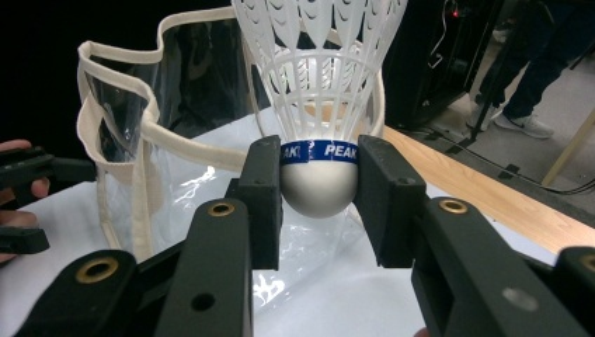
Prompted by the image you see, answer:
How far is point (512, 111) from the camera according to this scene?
1.82 metres

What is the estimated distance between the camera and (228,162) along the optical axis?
0.14 metres

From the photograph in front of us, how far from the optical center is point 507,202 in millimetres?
417

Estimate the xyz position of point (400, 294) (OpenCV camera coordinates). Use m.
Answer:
(0.102, 0.124, 0.298)

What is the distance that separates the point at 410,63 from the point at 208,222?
1.65m

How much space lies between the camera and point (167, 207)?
15.08 inches

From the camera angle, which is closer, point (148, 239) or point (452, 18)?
point (148, 239)

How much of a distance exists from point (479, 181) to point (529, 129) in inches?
71.25

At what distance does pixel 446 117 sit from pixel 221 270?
84.90 inches

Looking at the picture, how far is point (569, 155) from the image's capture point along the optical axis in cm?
132.4

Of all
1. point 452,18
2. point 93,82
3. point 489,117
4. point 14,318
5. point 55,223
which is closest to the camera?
point 93,82

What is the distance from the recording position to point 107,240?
344mm

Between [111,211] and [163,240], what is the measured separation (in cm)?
7.9

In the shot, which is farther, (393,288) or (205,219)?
(393,288)

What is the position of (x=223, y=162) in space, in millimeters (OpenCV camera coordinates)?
(-33, -3, 137)

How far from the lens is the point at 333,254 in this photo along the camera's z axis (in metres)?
0.33

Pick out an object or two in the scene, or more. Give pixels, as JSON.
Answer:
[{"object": "bag", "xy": [128, 141]}]

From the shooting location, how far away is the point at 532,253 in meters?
0.33
